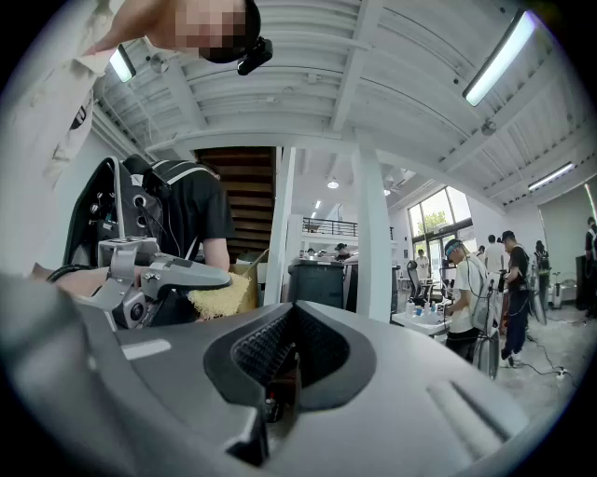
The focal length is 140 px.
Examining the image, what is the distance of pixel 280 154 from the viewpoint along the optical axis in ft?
6.605

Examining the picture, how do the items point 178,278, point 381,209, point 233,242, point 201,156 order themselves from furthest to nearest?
point 233,242, point 201,156, point 381,209, point 178,278

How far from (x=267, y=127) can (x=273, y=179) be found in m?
0.849

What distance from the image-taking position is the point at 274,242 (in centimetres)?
136.0

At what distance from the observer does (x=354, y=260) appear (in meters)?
1.697

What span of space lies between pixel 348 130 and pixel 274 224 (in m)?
1.519

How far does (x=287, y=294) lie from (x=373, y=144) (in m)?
2.085

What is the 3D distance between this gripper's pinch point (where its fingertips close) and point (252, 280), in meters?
1.329

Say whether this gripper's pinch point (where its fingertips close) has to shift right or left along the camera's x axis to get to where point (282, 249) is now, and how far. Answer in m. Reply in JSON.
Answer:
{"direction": "left", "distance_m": 0.132}

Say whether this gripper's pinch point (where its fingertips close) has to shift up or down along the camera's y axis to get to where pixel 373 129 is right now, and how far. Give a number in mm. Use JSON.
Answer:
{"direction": "up", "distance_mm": 1435}

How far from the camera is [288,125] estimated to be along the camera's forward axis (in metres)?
1.411

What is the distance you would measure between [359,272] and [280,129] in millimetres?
1792

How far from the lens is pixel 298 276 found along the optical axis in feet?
4.530

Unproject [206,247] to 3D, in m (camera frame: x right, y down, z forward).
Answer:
(-0.324, 0.047, 0.470)

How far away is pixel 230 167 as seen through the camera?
208.9cm

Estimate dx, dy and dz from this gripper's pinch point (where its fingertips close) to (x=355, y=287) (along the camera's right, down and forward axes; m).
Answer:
(0.738, 0.576, 1.427)

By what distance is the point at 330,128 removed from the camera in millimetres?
1412

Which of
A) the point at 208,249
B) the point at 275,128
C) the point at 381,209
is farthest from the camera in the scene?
the point at 275,128

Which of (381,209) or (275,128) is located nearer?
(381,209)

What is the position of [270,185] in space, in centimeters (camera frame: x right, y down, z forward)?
(-41.1, -82.7, 229.2)

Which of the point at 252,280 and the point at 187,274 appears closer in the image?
the point at 187,274

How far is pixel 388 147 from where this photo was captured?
1.470 meters

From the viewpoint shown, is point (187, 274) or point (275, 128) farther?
point (275, 128)

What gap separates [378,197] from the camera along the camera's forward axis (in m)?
1.262

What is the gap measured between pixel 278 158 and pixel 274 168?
158 mm

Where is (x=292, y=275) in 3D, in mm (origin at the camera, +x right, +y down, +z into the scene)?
(-20, 429, 1444)

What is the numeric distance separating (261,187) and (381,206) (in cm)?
183.1
